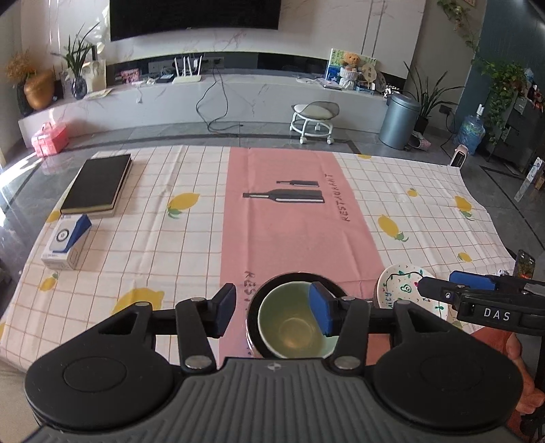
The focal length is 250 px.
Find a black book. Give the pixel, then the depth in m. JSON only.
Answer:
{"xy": [95, 184], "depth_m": 0.477}

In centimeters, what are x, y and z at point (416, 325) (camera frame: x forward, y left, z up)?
(8.0, -5.4, -3.7)

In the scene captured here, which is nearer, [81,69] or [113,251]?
[113,251]

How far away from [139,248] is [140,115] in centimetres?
157.0

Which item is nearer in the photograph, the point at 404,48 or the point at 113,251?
the point at 113,251

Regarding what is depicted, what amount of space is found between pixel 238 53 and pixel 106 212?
5.453ft

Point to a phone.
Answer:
(525, 268)

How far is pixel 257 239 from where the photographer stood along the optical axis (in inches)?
17.78

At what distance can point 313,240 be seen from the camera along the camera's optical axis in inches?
18.24

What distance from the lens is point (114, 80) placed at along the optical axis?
1479 mm

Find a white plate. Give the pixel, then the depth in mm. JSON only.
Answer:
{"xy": [405, 289], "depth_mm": 380}

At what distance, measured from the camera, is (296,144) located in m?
1.54

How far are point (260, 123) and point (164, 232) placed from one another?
1.47 metres

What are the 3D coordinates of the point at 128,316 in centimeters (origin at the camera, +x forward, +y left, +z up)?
(8.0, 5.4, -3.3)

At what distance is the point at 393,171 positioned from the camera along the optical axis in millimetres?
677

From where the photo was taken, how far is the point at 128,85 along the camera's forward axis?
1451 millimetres

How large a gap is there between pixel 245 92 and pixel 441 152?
174.8 cm

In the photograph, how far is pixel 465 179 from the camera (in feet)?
5.21

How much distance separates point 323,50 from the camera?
1550 millimetres

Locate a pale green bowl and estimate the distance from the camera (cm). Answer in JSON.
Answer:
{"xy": [289, 327], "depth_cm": 28.8}
